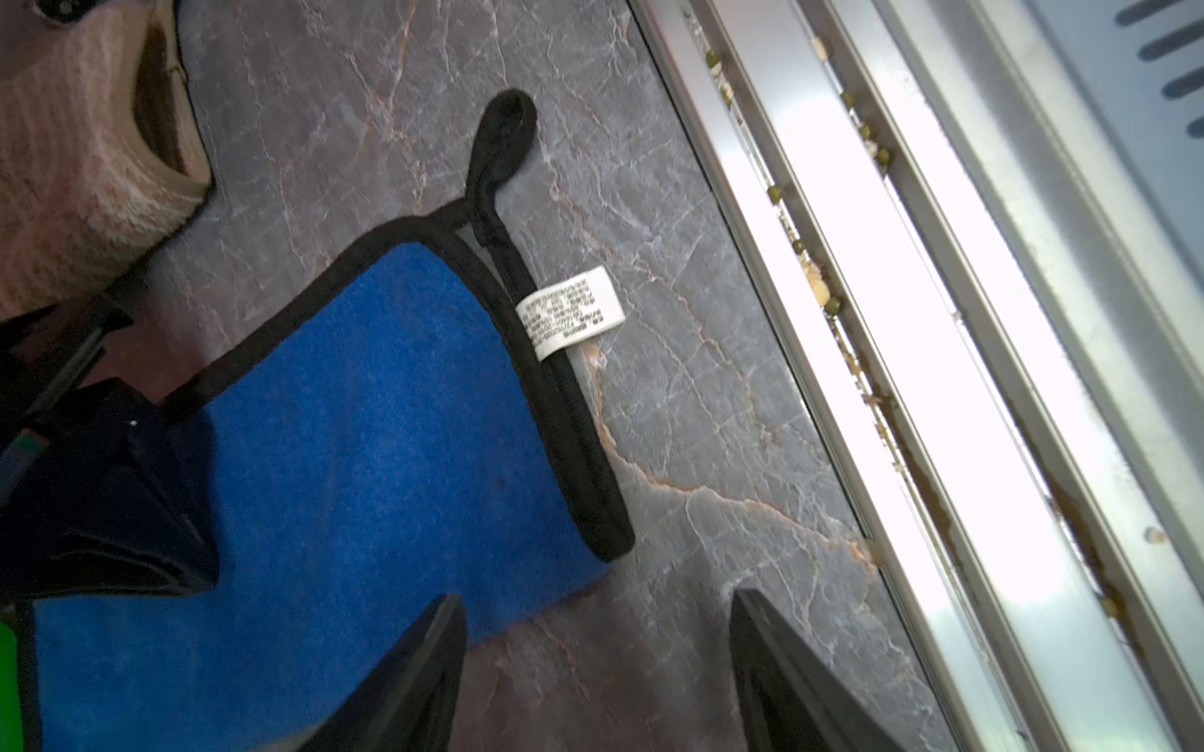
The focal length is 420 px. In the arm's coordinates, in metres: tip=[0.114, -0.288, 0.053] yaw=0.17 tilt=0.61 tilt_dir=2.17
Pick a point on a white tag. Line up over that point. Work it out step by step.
White tag: pixel (574, 309)
Going straight down, the gripper lands at: (636, 549)
Offset right in the picture ≈ -0.021 m
Offset up in the picture ≈ 0.075 m
Picture right, in the arm's axes = (cos(yaw), sin(yaw)) = (cos(0.17), sin(0.17)) = (0.986, 0.169)
Picture up, in the arm's axes = (-sin(yaw), cos(yaw)) = (-0.169, 0.986)
Move = offset right × picture right + offset up × picture up = -0.021 × (0.986, 0.169) + 0.075 × (-0.169, 0.986) = (-0.033, 0.070) m
Target = tip + move = (0.114, -0.288) + (-0.033, 0.070) = (0.081, -0.218) m
Distance to move = √((-0.033)² + 0.070²) = 0.077 m
Lined up before the move (within 0.02 m)? 0.077 ≥ 0.02, so no
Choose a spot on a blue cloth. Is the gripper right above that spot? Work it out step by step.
Blue cloth: pixel (386, 494)
Going straight down, the gripper lands at: (636, 549)
Offset right in the picture ≈ -0.094 m
Offset up in the picture ≈ 0.012 m
Picture right, in the arm's axes = (cos(yaw), sin(yaw)) = (cos(0.17), sin(0.17)) = (0.986, 0.169)
Picture up, in the arm's axes = (-sin(yaw), cos(yaw)) = (-0.169, 0.986)
Move = offset right × picture right + offset up × picture up = -0.094 × (0.986, 0.169) + 0.012 × (-0.169, 0.986) = (-0.095, -0.004) m
Target = tip + move = (0.114, -0.288) + (-0.095, -0.004) = (0.019, -0.292) m
Distance to move = √((-0.095)² + (-0.004)²) = 0.095 m
Lined up (within 0.02 m)? 0.095 ≥ 0.02, so no
